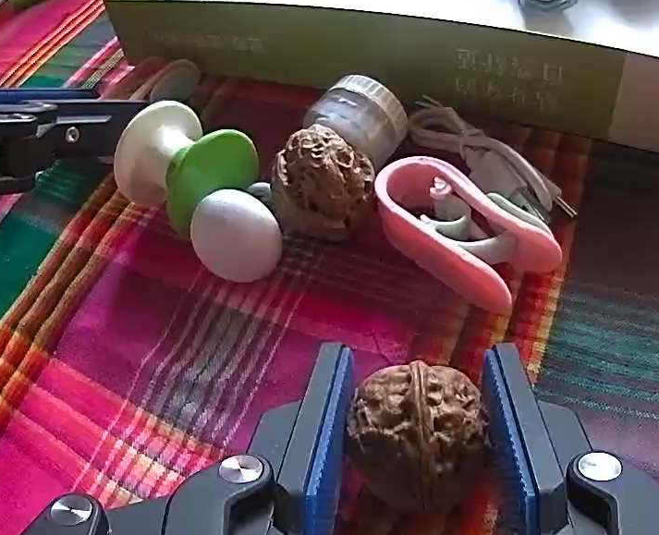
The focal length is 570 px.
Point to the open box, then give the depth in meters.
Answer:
(378,54), 0.173 meters

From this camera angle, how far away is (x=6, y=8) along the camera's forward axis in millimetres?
344

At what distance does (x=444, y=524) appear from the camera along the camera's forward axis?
0.11 m

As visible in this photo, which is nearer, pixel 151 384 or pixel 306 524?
pixel 306 524

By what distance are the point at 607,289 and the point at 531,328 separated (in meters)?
0.02

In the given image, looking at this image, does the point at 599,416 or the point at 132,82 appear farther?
the point at 132,82

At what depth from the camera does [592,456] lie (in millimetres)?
78

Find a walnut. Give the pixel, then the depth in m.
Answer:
(418,433), 0.102 m

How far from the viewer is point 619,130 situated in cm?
15.4

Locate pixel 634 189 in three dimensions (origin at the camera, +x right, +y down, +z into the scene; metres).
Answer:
(0.089, -0.022, 0.148)

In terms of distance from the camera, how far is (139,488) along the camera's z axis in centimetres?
12.7

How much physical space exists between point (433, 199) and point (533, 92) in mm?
50

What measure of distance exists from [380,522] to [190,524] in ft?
0.17

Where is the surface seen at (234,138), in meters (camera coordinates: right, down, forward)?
(-0.027, -0.035, 0.152)

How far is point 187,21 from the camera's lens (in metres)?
0.20

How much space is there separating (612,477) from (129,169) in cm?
14.6

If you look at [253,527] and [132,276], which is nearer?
[253,527]

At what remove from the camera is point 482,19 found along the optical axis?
0.693 feet

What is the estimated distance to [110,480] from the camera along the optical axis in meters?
0.13
